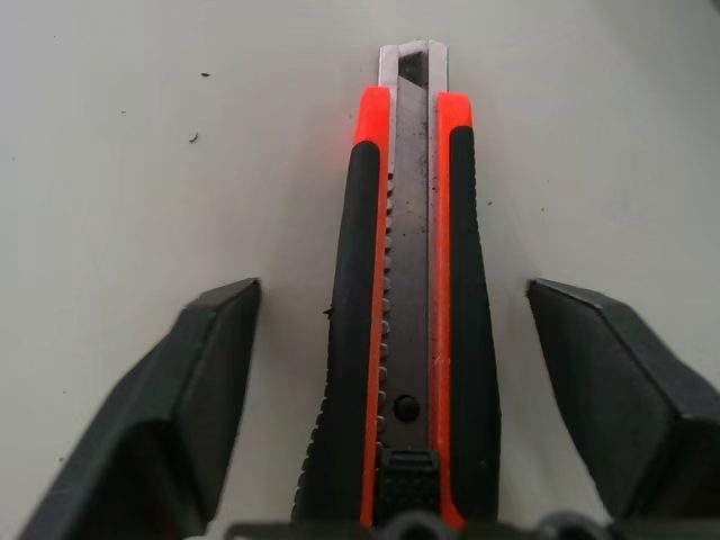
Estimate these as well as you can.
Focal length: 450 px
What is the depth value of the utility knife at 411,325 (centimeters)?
9.0
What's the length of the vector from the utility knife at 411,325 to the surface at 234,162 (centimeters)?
6.0
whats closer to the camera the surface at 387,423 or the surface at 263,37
surface at 387,423
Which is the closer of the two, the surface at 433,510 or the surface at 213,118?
surface at 433,510
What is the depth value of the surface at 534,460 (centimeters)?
9.0
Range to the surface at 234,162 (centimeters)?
11.0
